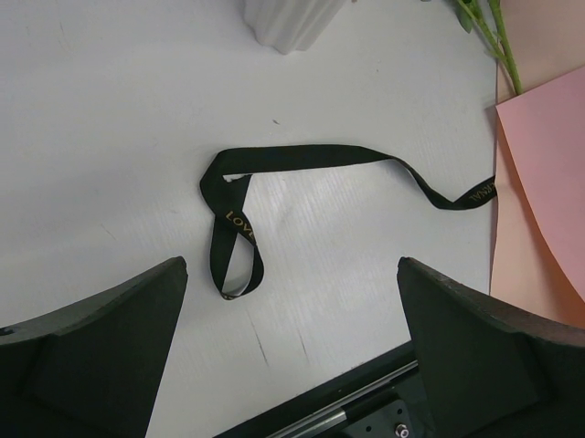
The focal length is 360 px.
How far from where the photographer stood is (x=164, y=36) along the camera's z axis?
12.52 inches

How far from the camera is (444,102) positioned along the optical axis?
405mm

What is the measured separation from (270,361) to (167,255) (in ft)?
0.477

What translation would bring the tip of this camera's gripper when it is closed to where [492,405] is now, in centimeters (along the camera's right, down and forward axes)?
(4.5, 2.3, -7.2)

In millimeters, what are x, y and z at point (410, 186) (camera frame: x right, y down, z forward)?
(127, -42, 396)

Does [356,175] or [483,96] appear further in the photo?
[483,96]

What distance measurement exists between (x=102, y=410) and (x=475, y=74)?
1.553 feet

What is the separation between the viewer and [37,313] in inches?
11.70

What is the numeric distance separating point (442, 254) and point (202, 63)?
325 mm

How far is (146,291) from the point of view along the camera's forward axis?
0.110m

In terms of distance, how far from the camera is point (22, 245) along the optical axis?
0.961 ft

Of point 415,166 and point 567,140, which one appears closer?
point 415,166

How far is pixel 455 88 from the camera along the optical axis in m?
0.409

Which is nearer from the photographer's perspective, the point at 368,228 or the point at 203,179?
the point at 203,179

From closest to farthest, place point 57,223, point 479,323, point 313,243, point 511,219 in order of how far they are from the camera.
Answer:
point 479,323, point 57,223, point 313,243, point 511,219

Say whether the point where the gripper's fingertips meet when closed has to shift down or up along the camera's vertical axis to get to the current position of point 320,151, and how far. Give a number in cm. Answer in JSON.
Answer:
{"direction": "up", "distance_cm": 9.0}

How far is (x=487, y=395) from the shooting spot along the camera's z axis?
0.079 m

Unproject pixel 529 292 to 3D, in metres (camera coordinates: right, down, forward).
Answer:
(0.297, 0.086, 0.450)

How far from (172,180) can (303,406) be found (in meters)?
0.263

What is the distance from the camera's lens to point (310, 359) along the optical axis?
369mm

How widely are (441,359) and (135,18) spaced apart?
1.158ft

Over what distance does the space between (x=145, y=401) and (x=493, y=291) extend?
435mm

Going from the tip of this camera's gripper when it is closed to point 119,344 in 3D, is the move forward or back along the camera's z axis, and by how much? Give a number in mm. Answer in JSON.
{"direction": "back", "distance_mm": 56}

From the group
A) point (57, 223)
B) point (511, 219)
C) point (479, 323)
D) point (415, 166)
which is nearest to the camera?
point (479, 323)

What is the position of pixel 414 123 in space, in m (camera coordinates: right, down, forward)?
(0.131, -0.112, 0.395)

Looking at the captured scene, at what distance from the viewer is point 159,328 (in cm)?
12.0

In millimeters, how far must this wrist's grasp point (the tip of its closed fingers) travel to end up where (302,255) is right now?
214
